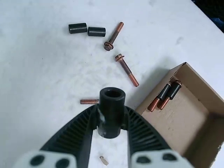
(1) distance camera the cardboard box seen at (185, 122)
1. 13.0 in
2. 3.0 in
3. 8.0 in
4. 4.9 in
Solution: 1.
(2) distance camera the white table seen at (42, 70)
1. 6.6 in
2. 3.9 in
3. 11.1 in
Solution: 3.
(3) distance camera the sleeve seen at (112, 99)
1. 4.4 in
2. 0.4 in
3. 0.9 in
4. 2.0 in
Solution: 1.
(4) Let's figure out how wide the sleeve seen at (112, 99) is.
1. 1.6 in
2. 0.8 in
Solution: 2.
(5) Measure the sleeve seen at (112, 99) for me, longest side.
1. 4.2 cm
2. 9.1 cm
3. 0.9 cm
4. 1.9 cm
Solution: 1.
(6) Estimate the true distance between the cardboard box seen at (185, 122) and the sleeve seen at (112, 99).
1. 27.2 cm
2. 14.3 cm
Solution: 1.
